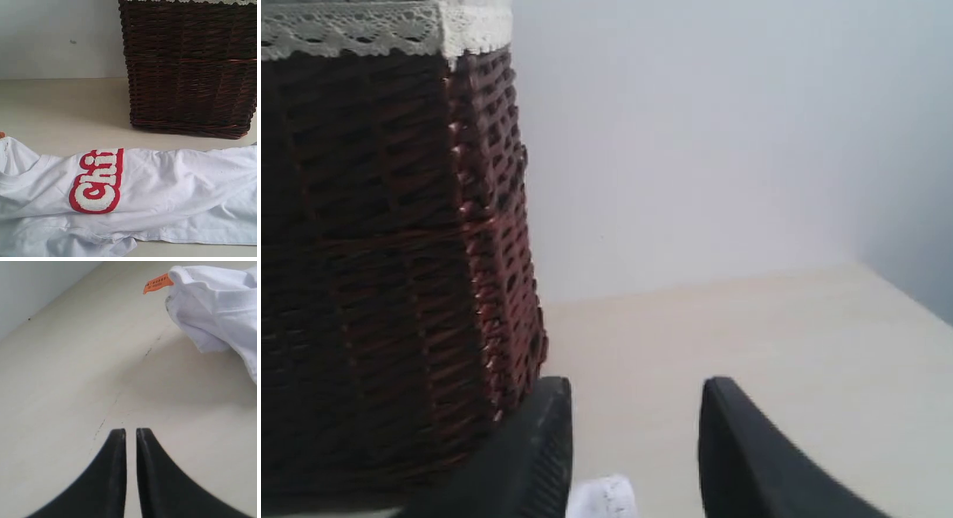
Where does the basket located at 379,234 sit laterally compared with the fingertips? In centimeters, please.

left: 14.7

To center the shirt located at 601,514 on the gripper's axis, what sideways and vertical motion is required? In centimeters, please.

left: 2.0, then down: 21.9

If the hand keeps moving straight where it points, how far until the fingertips are level with the shirt located at 601,514? In centimeters, please. Digits only.

19.8

Estimate how far from the lens the basket located at 379,234 is. In centimeters, please. Digits only.

33.7

